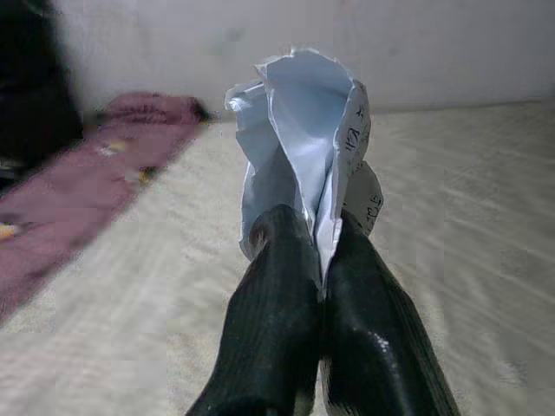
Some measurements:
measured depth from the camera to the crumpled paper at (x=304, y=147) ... 9.4 centimetres.
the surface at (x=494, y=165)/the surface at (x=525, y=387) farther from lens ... The surface at (x=494, y=165).
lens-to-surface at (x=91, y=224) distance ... 83.6 centimetres.
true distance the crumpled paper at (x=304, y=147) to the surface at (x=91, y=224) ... 86.9 centimetres.
